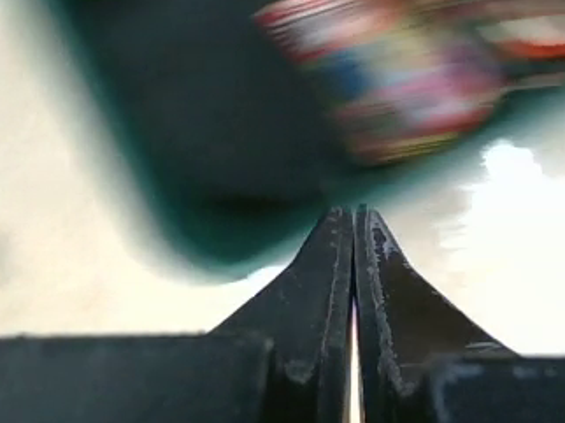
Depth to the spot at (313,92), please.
23.0 centimeters
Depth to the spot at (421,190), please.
29.1 centimeters
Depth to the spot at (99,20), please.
24.0 centimeters
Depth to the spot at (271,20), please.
22.8 centimeters
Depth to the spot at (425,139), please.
23.1 centimeters
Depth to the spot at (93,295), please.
31.9 centimeters
